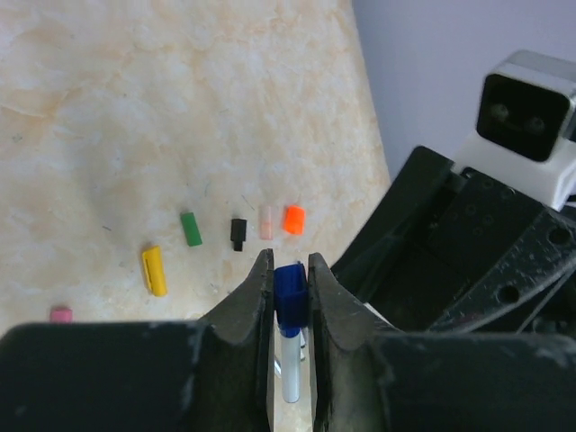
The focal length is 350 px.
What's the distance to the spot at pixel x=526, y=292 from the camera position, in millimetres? 145
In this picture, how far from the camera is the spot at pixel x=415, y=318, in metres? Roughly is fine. 0.18
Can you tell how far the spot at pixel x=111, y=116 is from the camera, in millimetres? 280
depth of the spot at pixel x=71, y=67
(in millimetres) 260
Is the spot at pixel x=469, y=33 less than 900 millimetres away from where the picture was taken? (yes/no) yes
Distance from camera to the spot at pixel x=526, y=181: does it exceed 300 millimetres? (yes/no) no
